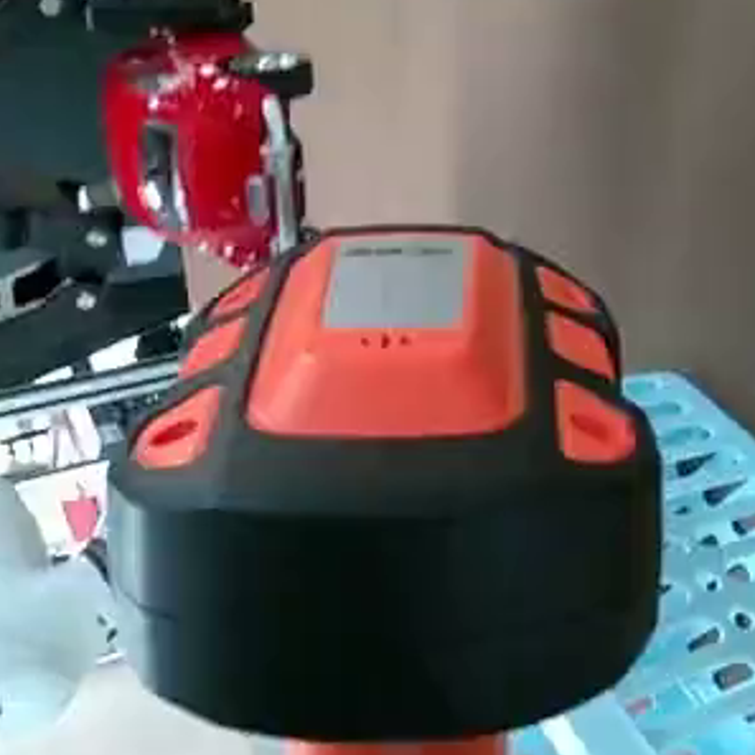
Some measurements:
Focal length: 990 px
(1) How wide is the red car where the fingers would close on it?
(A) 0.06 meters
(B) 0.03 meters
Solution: A
